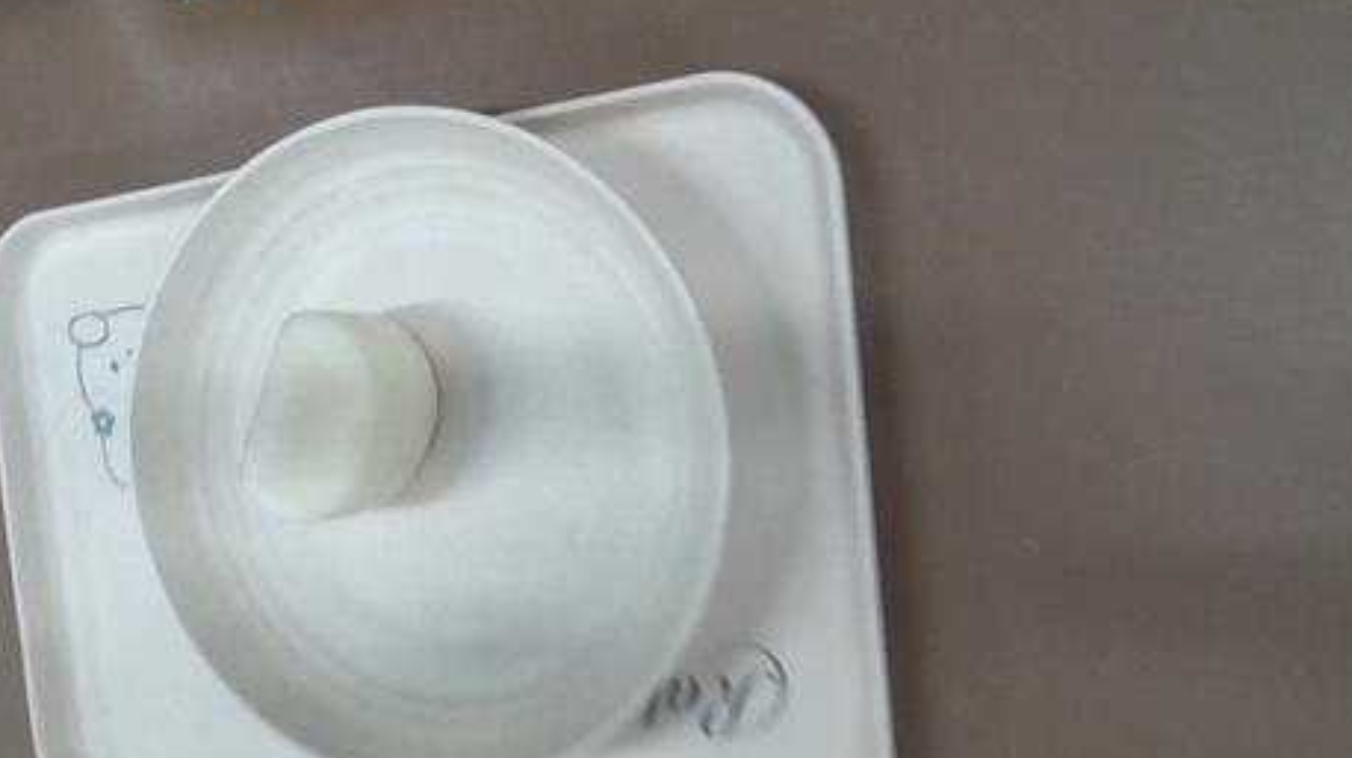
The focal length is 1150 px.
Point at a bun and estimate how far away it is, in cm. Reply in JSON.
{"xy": [346, 414], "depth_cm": 31.5}
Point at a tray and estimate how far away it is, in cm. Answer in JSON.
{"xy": [813, 322], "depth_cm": 30.7}
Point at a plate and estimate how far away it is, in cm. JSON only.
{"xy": [591, 588], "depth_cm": 33.8}
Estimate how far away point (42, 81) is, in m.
0.401
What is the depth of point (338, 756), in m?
0.357
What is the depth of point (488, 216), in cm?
33.8
